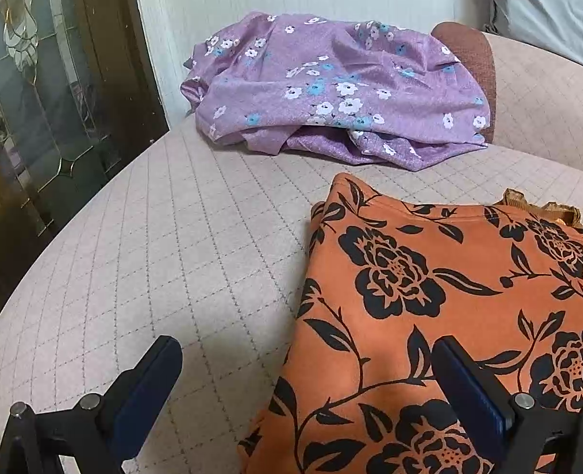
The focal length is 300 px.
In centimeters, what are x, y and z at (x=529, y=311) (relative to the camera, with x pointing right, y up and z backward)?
(15.9, -4.8, -14.4)

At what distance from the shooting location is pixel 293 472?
9.7 cm

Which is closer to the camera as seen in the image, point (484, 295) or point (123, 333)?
point (484, 295)

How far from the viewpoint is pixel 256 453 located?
0.102 meters

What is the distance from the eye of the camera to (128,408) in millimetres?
63

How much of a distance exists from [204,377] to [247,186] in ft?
0.743

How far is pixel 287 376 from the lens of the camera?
0.416 ft

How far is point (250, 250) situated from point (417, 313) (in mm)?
150

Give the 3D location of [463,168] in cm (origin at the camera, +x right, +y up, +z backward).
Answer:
(22.8, 9.6, -33.9)

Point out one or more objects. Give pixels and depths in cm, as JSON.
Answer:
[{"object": "orange cloth", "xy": [489, 307], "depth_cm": 15.7}]

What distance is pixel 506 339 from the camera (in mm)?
137

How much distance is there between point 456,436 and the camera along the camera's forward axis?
105mm

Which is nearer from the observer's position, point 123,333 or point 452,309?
point 452,309

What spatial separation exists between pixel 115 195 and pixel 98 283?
190 millimetres

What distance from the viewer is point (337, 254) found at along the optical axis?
0.583 feet

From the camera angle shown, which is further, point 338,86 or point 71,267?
point 338,86

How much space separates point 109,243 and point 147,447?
234mm

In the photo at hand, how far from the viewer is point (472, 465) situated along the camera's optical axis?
3.49 inches
